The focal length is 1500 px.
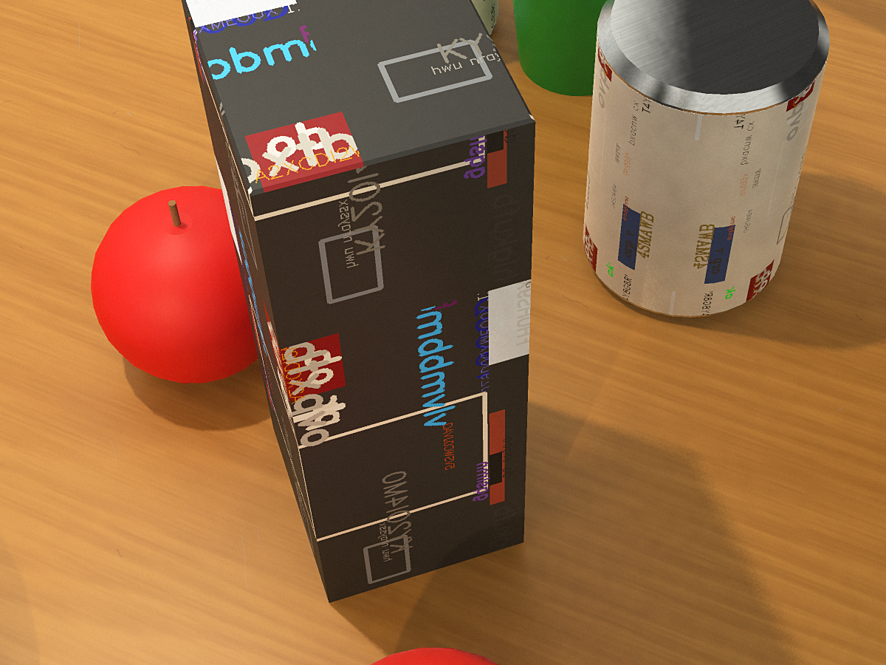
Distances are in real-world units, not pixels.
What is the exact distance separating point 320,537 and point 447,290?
0.355 feet

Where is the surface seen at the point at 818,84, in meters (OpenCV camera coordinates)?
(0.119, -0.078, 0.474)

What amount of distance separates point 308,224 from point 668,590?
0.204 meters

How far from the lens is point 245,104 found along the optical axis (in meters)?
0.342

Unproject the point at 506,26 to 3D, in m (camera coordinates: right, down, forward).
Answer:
(0.027, -0.131, 0.643)

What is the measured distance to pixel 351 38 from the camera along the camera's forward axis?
35.5cm

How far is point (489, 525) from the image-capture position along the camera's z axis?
1.554ft

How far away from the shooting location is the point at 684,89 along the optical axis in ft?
1.509

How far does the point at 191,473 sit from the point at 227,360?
0.042 m

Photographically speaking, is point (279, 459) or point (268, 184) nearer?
point (268, 184)

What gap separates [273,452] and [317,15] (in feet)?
0.644

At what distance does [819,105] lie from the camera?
609 millimetres

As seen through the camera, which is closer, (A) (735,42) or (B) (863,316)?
(A) (735,42)

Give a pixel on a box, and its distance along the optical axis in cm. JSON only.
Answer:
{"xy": [380, 267], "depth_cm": 35.9}

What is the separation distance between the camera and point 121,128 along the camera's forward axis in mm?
613

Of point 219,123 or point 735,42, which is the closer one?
point 219,123

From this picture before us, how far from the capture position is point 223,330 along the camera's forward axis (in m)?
0.493

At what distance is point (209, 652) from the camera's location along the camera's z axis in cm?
47.0
